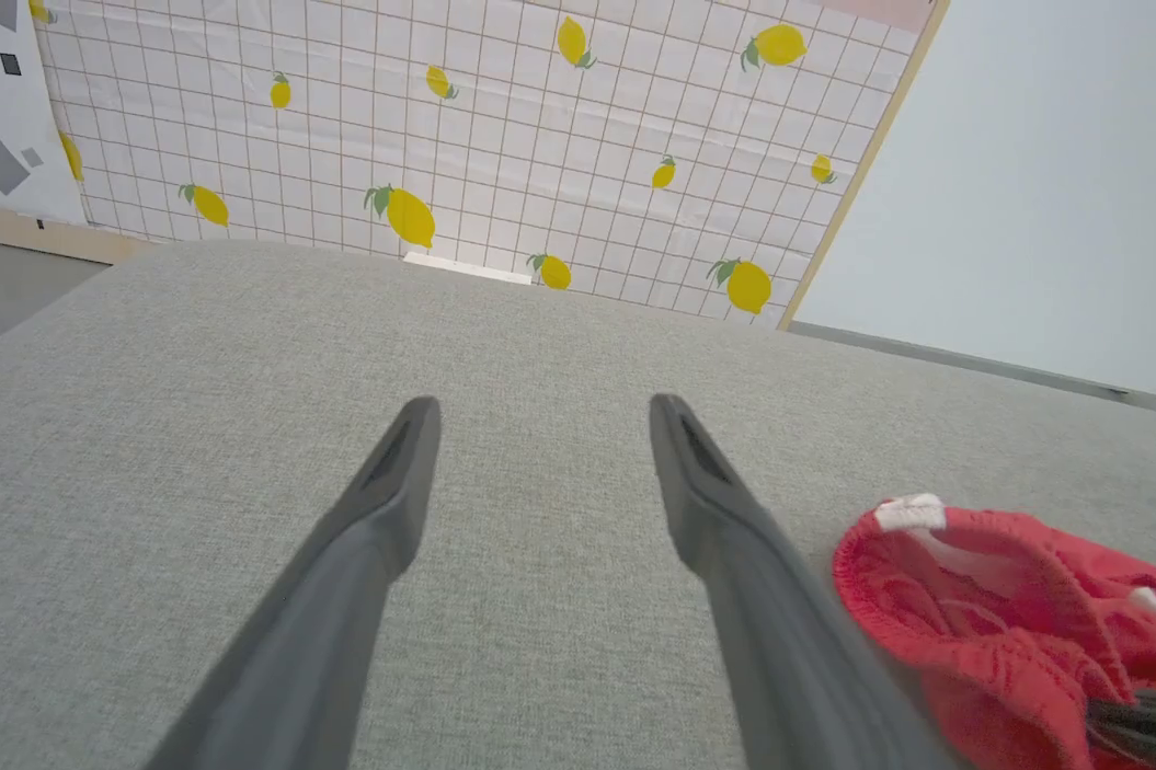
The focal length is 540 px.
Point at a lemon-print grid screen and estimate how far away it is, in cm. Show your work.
Position in the image: (481, 133)
Edges: (82, 163), (862, 163)
Apparent span = 862 - 82 = 780 px
Physical span ≈ 125.3 cm
Depth = focal length * physical span / apparent span = 540 * 125.3 / 780 = 86.7 cm
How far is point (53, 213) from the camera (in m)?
0.932
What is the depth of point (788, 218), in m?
0.856
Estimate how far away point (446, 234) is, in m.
0.913
